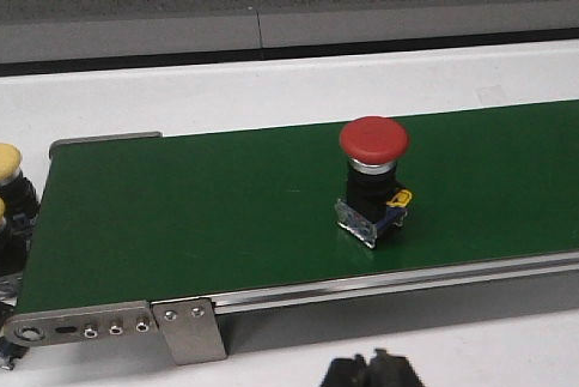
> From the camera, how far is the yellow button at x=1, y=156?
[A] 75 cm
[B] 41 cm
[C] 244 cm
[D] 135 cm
[B] 41 cm
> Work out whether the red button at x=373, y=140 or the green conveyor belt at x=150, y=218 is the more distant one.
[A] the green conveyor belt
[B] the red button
[A] the green conveyor belt
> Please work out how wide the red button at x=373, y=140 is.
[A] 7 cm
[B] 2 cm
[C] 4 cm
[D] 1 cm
[C] 4 cm
